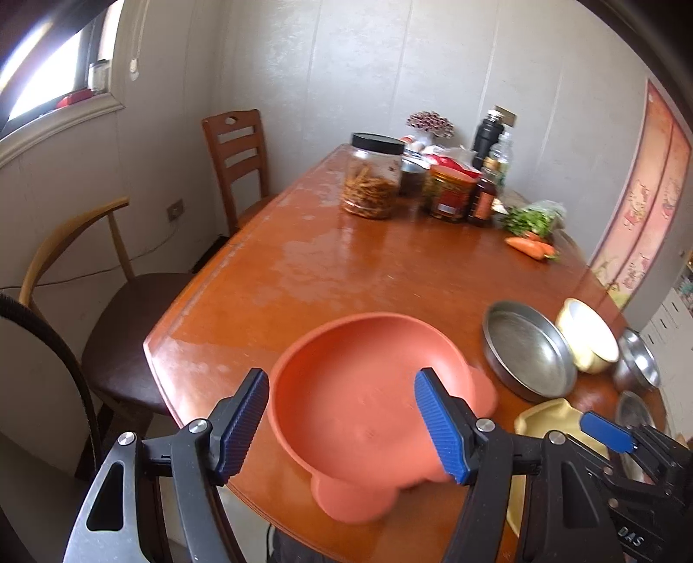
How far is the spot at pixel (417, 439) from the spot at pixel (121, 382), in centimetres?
~64.1 cm
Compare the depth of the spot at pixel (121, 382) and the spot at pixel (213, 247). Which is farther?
the spot at pixel (213, 247)
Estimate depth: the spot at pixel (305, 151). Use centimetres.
~112.4 cm
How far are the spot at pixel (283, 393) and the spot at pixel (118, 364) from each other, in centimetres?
~59.7 cm
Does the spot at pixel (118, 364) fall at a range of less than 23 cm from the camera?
nope
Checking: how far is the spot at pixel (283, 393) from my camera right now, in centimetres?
~16.8 cm
